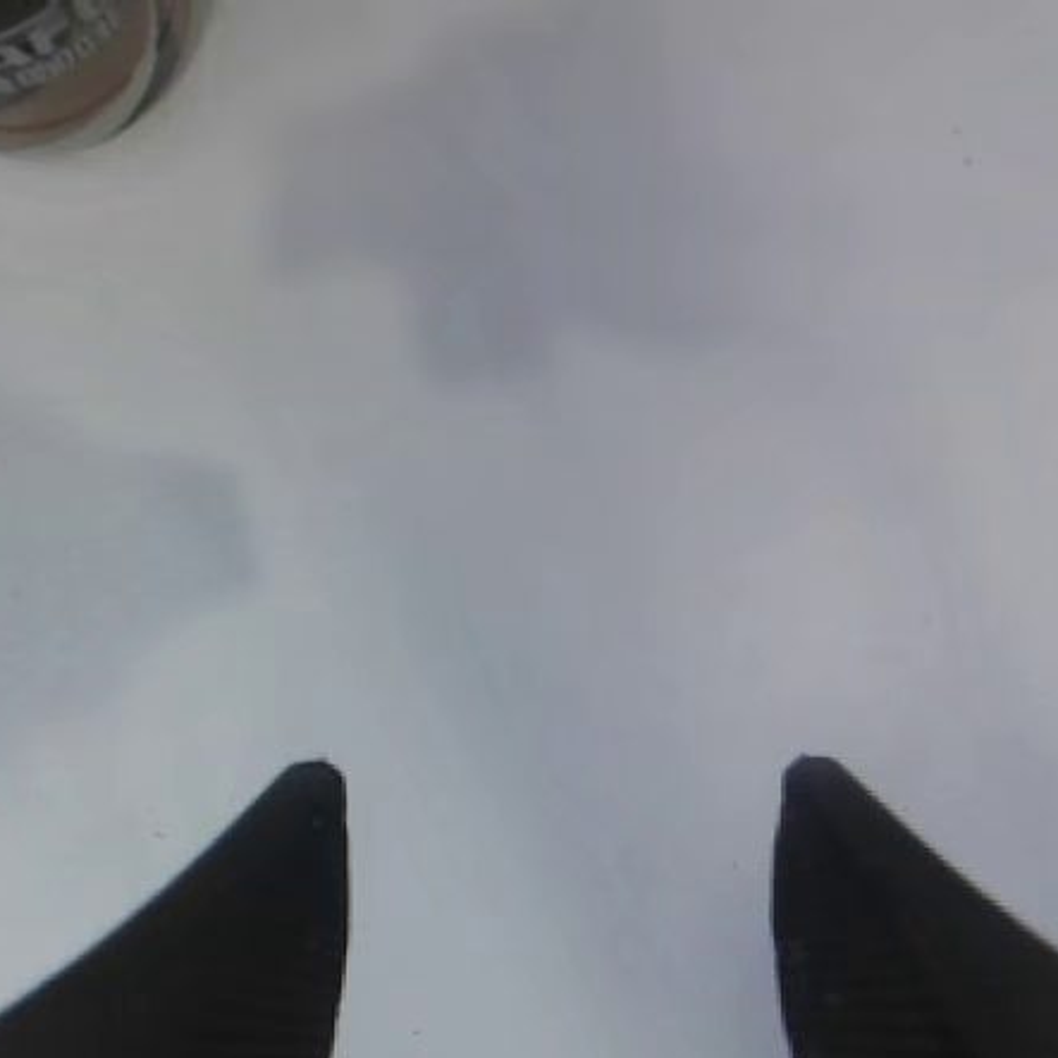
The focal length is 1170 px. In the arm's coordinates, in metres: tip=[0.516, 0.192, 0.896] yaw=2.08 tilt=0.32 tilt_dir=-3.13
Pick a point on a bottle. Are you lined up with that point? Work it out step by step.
Bottle: pixel (3, 72)
Where the gripper would land: (464, 641)
Error right in the image: about -0.068 m
Error up in the image: about 0.090 m
Image right, in the arm's axes = (cos(yaw), sin(yaw)) = (cos(2.08), sin(2.08)) = (-0.487, 0.873)
Image up, in the arm's axes = (-sin(yaw), cos(yaw)) = (-0.873, -0.487)
Move = error right * image right + error up * image up = -0.068 * (-0.487, 0.873) + 0.090 * (-0.873, -0.487) = (-0.045, -0.103) m
Goal = tip + move = (0.516, 0.192) + (-0.045, -0.103) = (0.471, 0.089) m
Length of the move = sqrt((-0.045)^2 + (-0.103)^2) = 0.112 m
Lined up (within 0.02 m)? 0.112 >= 0.02, so no
